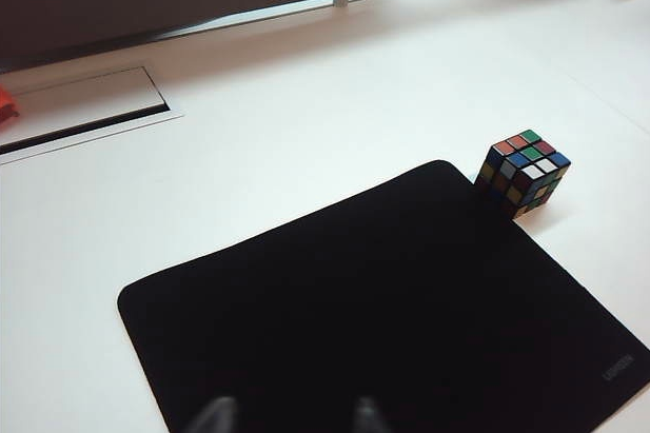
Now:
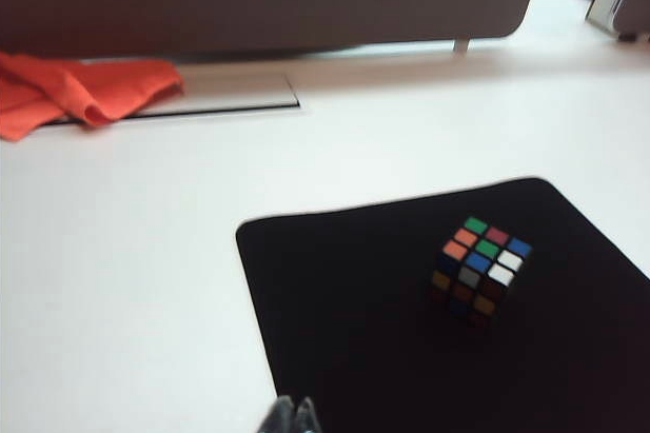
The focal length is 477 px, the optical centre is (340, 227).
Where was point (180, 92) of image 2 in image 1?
[16, 114]
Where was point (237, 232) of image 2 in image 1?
[119, 299]
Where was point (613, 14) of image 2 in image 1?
out of view
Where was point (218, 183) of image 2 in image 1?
[87, 237]
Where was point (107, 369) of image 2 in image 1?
out of view
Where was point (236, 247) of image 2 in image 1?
[120, 318]
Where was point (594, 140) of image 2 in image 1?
[488, 99]
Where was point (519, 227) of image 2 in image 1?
[429, 224]
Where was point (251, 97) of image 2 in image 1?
[107, 105]
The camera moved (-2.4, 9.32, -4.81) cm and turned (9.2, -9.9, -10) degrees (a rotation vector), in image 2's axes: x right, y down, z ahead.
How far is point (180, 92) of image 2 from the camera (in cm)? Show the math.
Match in image 1: (16, 114)
Lens distortion: small
Corrected for the turn = (16, 114) rotated by (-9.2, 9.9, 10) degrees = (147, 158)
Shift in y = 158 - 92 = 66 px
Pixels from centre = 158 - 227 = -69 px
Depth = (focal length * move down - pixels from centre * move ahead) / shift = (477 * 9.32 - (-69) * (-4.81)) / 66 = (4445.64 - 331.89) / 66 = 4113.75 / 66 = 62.3 cm
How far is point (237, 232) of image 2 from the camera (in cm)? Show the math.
Match in image 1: (119, 299)
Lens distortion: small
Corrected for the turn = (119, 299) rotated by (-9.2, 9.9, 10) degrees = (192, 341)
Shift in y = 341 - 232 = 109 px
Pixels from centre = 341 - 227 = 114 px
Depth = (focal length * move down - pixels from centre * move ahead) / shift = (477 * 9.32 - 114 * (-4.81)) / 109 = (4445.64 - (-548.34)) / 109 = 4993.98 / 109 = 45.8 cm
